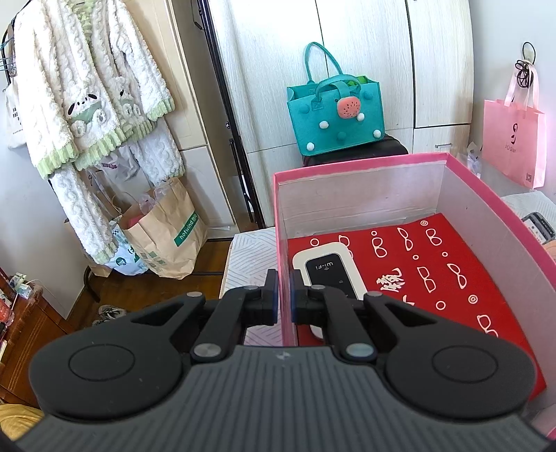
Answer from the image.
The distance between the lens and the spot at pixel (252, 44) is 74 centimeters.
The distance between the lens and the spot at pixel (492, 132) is 71 centimeters.
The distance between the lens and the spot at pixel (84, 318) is 98 centimeters.
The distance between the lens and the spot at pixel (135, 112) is 74 centimeters.
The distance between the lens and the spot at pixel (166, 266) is 94 centimeters.
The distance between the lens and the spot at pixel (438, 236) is 25 centimeters.
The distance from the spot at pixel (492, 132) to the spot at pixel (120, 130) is 129 centimeters.
